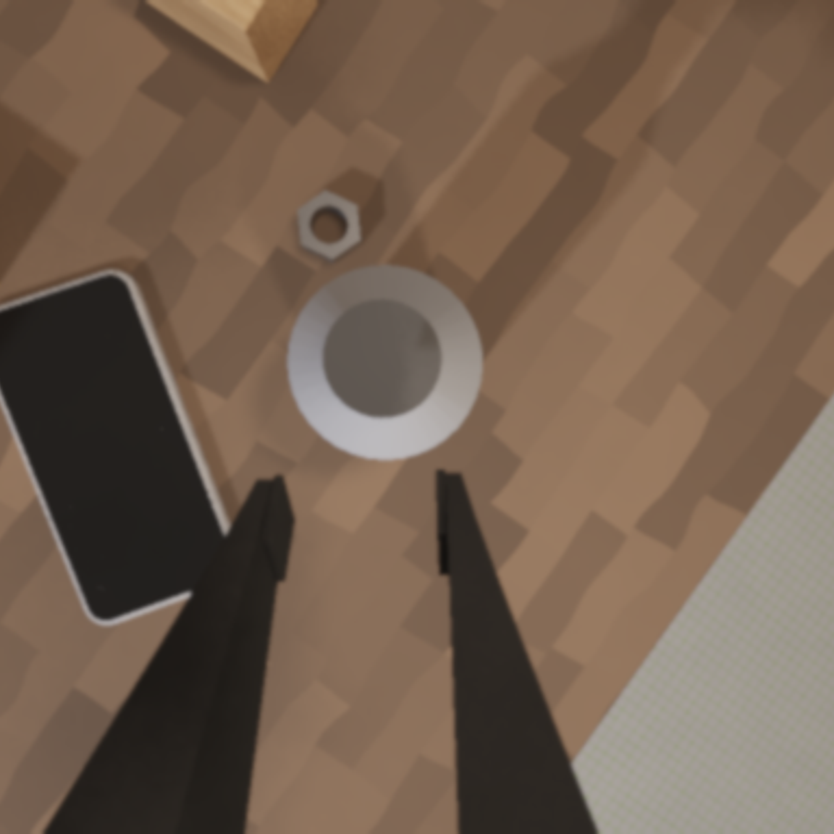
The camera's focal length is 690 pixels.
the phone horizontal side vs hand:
left
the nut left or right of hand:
left
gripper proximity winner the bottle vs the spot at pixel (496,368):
bottle
